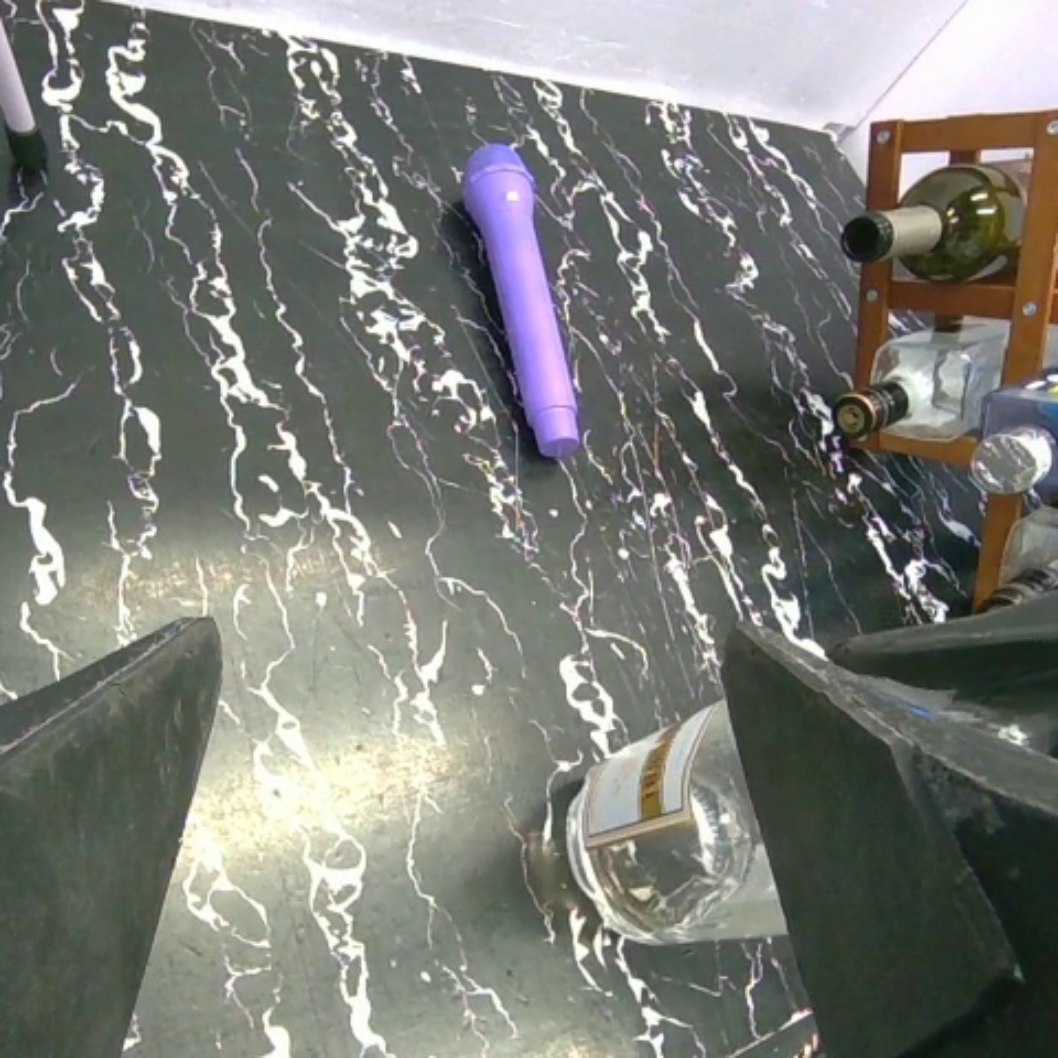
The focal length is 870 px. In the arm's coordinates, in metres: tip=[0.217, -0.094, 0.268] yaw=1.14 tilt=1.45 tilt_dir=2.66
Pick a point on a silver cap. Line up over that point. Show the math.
Silver cap: at (1010, 463)
Going straight down, the gripper lands at: (219, 887)
Error right in the picture ≈ 0.356 m
Error up in the picture ≈ 0.216 m
Picture right, in the arm's axes = (cos(yaw), sin(yaw)) = (cos(1.14), sin(1.14)) = (0.418, 0.909)
Picture up, in the arm's axes = (-sin(yaw), cos(yaw)) = (-0.909, 0.418)
Move = error right × picture right + error up × picture up = 0.356 × (0.418, 0.909) + 0.216 × (-0.909, 0.418) = (-0.048, 0.414) m
New position = tip + move = (0.217, -0.094) + (-0.048, 0.414) = (0.169, 0.320) m
Length of the move = √((-0.048)² + 0.414²) = 0.417 m
Lined up before the move (within 0.02 m)? 0.417 ≥ 0.02, so no
